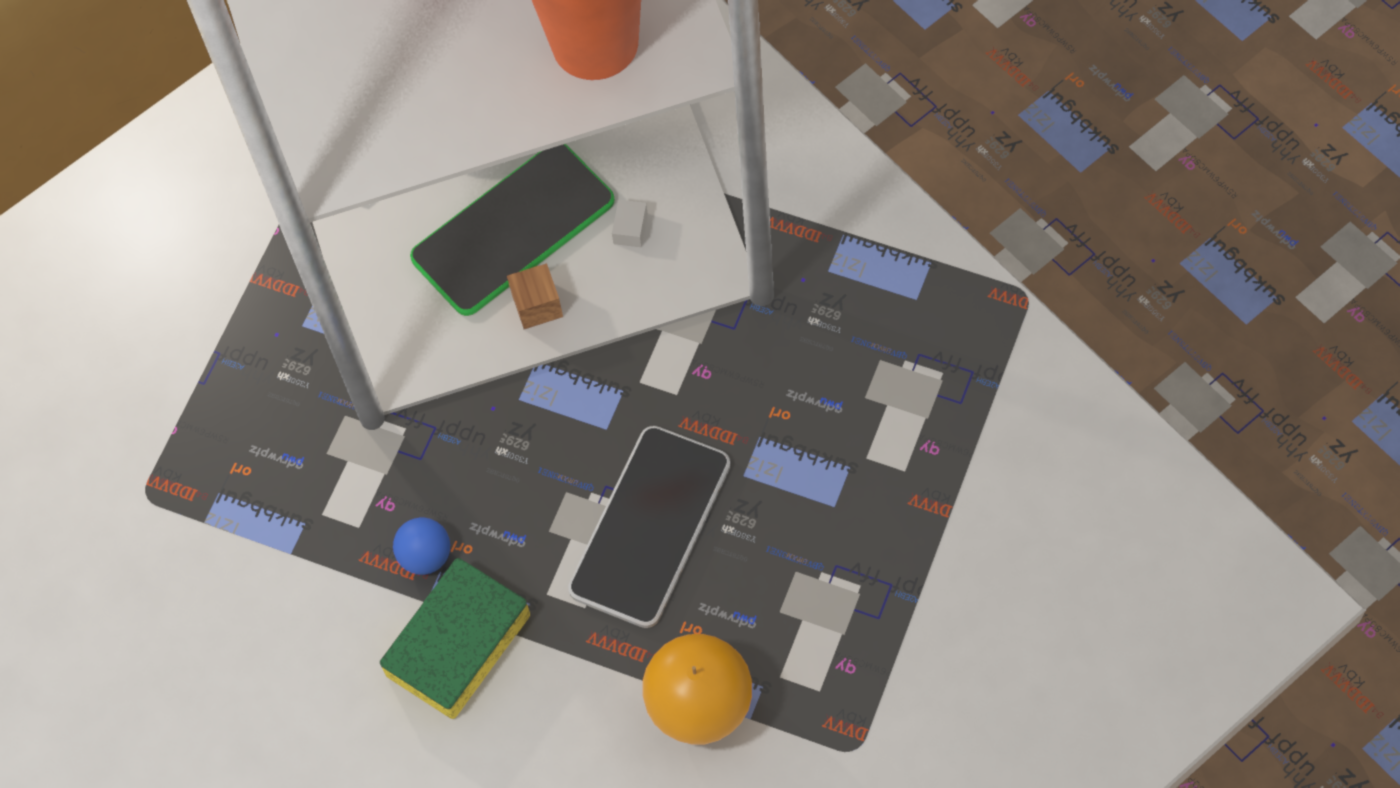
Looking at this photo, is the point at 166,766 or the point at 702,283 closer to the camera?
the point at 166,766

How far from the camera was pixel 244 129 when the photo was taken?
150.4 centimetres

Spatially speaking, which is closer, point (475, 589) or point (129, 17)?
point (475, 589)

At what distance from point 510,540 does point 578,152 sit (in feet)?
1.035

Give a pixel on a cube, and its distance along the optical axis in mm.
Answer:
(535, 296), 1887 mm

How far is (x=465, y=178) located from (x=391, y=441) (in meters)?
0.219

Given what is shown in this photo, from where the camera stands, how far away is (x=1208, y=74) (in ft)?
8.954

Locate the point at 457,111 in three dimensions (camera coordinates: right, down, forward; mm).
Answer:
(-154, -179, 1651)

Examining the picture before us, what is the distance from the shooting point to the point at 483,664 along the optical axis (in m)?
1.784

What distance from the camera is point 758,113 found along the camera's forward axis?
5.481 feet

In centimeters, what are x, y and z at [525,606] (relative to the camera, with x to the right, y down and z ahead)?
(-12.1, 14.7, 180.0)

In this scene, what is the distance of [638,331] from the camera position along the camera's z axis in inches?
75.06

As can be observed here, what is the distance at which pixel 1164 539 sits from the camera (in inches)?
71.78

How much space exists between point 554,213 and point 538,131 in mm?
301

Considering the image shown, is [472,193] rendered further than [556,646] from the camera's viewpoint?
Yes

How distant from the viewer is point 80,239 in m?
1.968

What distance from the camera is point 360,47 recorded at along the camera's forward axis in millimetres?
1675

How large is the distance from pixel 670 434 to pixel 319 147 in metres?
0.362
